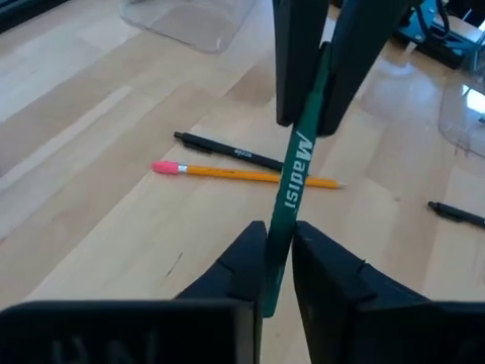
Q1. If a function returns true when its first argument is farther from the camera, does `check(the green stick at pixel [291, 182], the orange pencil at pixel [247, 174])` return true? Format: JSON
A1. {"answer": "no"}

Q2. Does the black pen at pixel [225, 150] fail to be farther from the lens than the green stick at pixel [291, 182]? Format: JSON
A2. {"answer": "no"}

